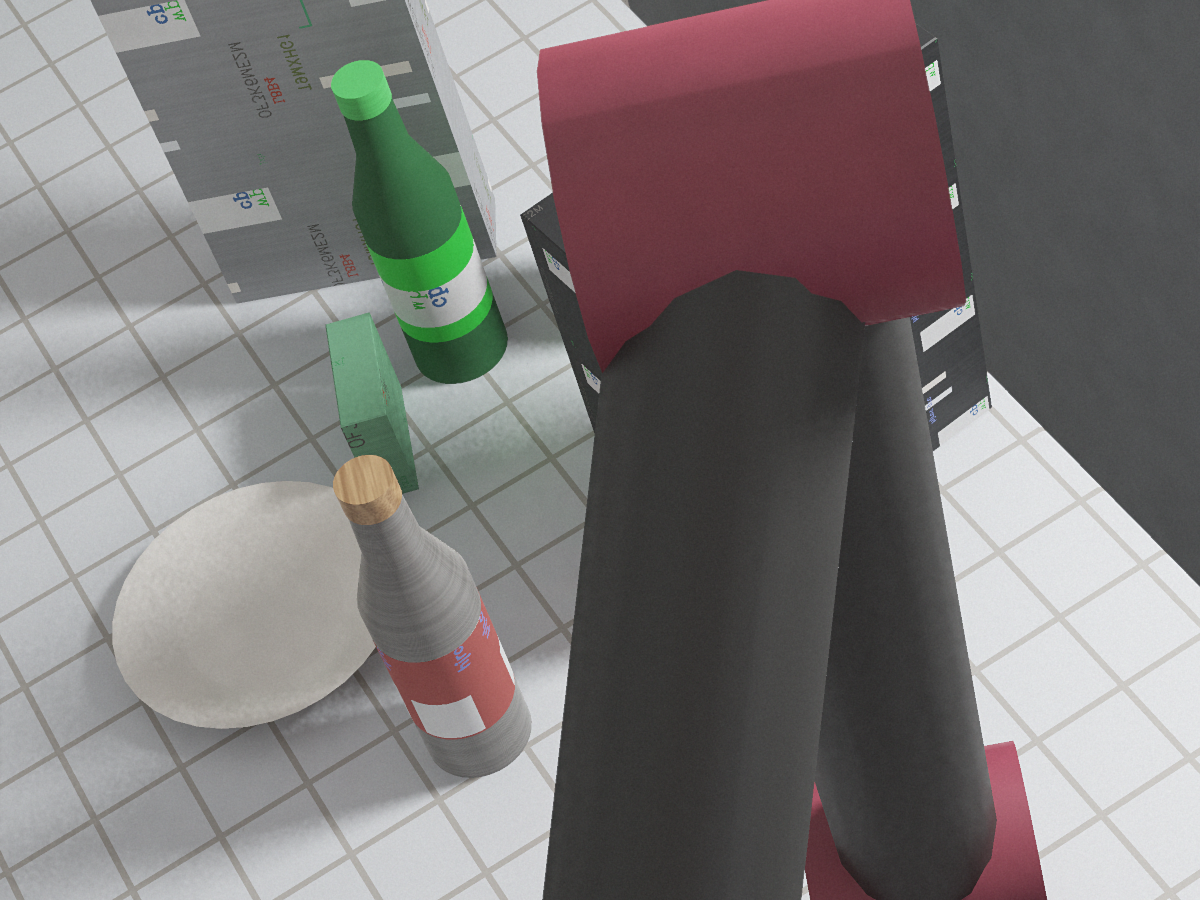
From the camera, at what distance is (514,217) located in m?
1.671

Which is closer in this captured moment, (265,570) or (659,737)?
(659,737)

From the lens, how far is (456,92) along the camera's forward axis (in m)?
1.605

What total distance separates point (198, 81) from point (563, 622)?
385mm

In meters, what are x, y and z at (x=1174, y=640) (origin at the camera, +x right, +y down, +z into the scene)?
(0.304, 0.101, 1.374)

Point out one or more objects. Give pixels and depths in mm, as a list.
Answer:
- plate (244, 608): 1515 mm
- bottle (431, 629): 1307 mm

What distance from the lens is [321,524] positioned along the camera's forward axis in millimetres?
1531

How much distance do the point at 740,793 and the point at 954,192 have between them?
2.385 feet

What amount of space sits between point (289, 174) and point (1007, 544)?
1.622 ft

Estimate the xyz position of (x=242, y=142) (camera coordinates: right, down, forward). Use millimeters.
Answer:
(-216, -185, 1564)

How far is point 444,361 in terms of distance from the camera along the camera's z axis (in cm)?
157.7

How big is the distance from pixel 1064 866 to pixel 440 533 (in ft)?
1.393

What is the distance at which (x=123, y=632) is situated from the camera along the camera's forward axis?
4.931 ft

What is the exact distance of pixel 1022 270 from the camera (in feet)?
7.136

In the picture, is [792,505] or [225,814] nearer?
[792,505]

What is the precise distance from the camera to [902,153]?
66.4 centimetres

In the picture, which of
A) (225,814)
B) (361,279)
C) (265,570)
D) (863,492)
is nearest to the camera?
(863,492)

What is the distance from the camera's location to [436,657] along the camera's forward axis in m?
1.324
